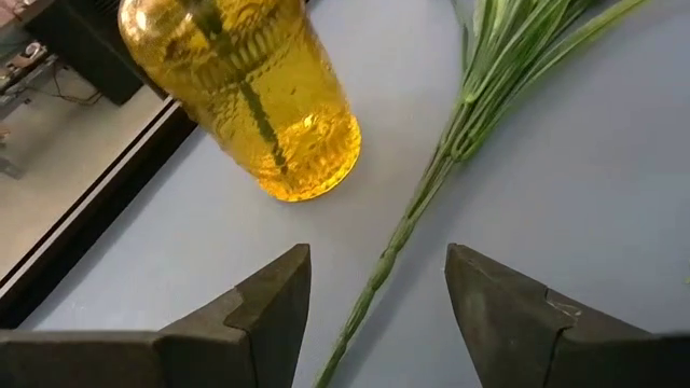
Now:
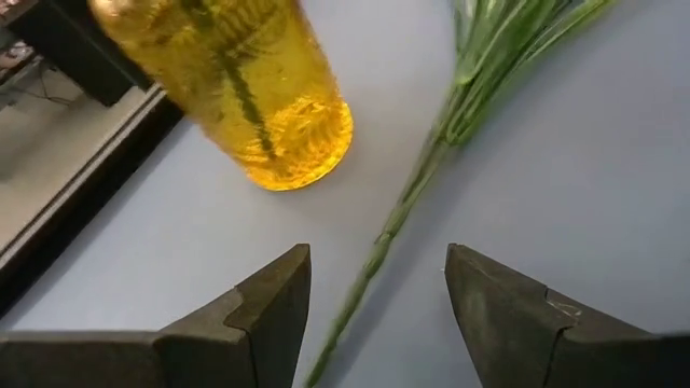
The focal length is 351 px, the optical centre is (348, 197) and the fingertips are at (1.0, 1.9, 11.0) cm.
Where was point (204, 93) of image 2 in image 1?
[220, 114]
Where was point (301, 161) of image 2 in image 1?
[311, 174]
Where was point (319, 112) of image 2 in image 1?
[329, 129]
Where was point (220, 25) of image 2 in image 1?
[237, 51]
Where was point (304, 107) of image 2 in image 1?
[315, 124]
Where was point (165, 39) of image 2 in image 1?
[186, 65]
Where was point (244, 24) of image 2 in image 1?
[259, 51]
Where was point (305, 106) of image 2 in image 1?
[316, 123]
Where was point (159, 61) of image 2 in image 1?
[178, 85]
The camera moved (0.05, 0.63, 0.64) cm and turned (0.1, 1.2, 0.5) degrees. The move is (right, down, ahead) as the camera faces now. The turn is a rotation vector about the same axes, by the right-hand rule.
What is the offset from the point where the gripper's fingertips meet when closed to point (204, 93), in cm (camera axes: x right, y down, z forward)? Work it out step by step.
Same point in image 1: (220, 114)
Lens distortion: small
Corrected for the turn = (220, 114) rotated by (-0.1, -1.2, -0.5) degrees = (211, 115)
Disparity in y = 115 − 93 = 22 px
Pixels from centre = 115 − 197 = -82 px
Depth = (focal length × move down − pixels from centre × move ahead) / disparity = (351 × 0.63 − (-82) × 0.64) / 22 = (221.13 − (-52.48)) / 22 = 273.61 / 22 = 12.4 cm
Right of the camera = (x − centre x) × depth / focal length = (204 − 348) × 12.4 / 351 = -5.1 cm
Down from the camera = (y − centre y) × depth / focal length = (93 − 197) × 12.4 / 351 = -3.7 cm
Offset = (right, down, depth) − fingertips = (-5.1, -3.7, 12.4) − (1.0, 1.9, 11.0) = (-6.1, -5.6, 1.4) cm
Between the fingers? no
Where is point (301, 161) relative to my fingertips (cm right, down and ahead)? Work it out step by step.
Same point in image 1: (311, 174)
Lens distortion: small
Corrected for the turn = (311, 174) rotated by (-0.1, -1.2, -0.5) degrees = (303, 175)
Disparity in y = 175 − 161 = 14 px
Pixels from centre = 175 − 197 = -22 px
Depth = (focal length × move down − pixels from centre × move ahead) / disparity = (351 × 0.63 − (-22) × 0.64) / 14 = (221.13 − (-14.08)) / 14 = 235.21 / 14 = 16.8 cm
Right of the camera = (x − centre x) × depth / focal length = (301 − 348) × 16.8 / 351 = -2.2 cm
Down from the camera = (y − centre y) × depth / focal length = (161 − 197) × 16.8 / 351 = -1.7 cm
Offset = (right, down, depth) − fingertips = (-2.2, -1.7, 16.8) − (1.0, 1.9, 11.0) = (-3.2, -3.6, 5.8) cm
Between the fingers? no
